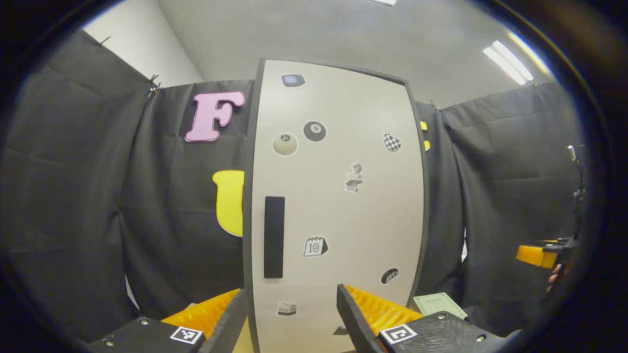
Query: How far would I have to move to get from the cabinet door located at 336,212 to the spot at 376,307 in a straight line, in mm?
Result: Around 236 mm.
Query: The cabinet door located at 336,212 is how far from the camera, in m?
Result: Around 0.333 m.
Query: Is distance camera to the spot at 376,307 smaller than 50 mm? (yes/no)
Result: No.
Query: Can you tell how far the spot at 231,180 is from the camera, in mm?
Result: Around 812 mm.
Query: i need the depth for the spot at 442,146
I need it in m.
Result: Around 0.990 m.
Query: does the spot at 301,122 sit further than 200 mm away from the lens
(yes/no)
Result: Yes.
